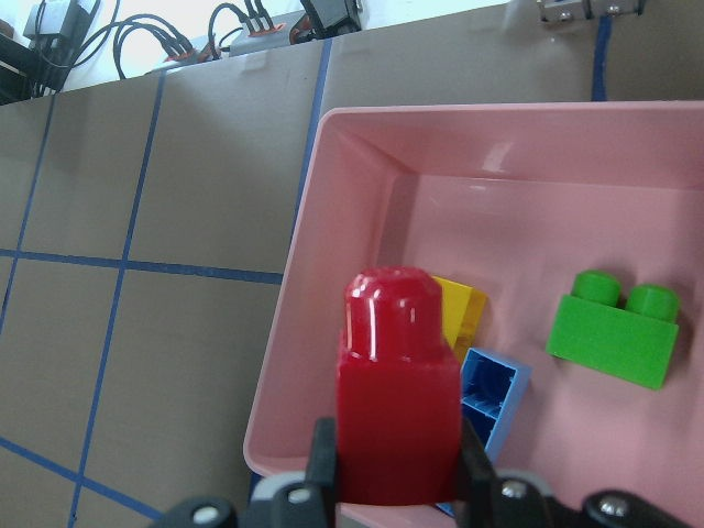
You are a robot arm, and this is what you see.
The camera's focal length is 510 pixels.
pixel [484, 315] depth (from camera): 0.371 m
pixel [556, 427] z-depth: 0.335 m
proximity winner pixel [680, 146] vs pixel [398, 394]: pixel [398, 394]
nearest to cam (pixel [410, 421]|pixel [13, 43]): pixel [410, 421]
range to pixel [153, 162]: 0.599 m
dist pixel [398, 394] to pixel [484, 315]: 0.249 m
